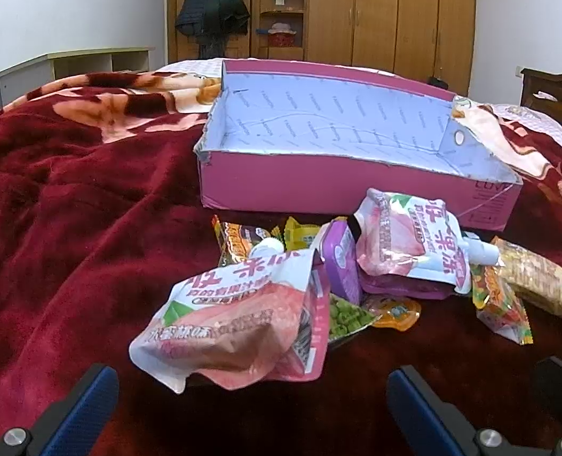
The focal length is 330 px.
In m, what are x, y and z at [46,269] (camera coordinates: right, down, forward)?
(-0.170, 0.024, 0.191)

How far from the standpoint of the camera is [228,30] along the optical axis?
2865 millimetres

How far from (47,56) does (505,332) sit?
1.553 meters

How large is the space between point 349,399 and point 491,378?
86 millimetres

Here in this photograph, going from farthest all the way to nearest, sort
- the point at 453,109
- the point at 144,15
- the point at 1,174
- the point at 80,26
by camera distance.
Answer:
the point at 144,15 → the point at 80,26 → the point at 453,109 → the point at 1,174

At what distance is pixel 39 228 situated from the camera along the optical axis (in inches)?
8.35

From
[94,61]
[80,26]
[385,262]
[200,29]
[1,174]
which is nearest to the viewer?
[385,262]

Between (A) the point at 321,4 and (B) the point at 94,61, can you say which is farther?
(A) the point at 321,4

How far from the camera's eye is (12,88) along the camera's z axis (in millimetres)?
1011

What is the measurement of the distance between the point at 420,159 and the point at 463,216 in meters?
0.135

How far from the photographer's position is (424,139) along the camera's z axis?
1.238ft

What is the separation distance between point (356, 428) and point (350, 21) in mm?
3076

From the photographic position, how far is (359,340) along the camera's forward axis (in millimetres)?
160

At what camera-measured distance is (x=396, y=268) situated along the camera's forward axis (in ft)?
0.577

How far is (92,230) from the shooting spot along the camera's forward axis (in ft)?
0.711

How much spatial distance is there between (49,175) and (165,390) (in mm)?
240

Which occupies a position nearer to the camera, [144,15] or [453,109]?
[453,109]

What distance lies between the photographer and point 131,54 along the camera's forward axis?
5.793ft

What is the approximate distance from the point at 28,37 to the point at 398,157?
1.870 m

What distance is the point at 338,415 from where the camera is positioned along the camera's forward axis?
0.398 ft

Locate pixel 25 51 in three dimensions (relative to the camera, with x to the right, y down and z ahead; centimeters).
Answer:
(-126.1, -99.3, 111.7)

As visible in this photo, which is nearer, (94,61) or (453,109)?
(453,109)

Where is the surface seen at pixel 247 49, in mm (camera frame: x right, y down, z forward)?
(-301, -1880, 3035)
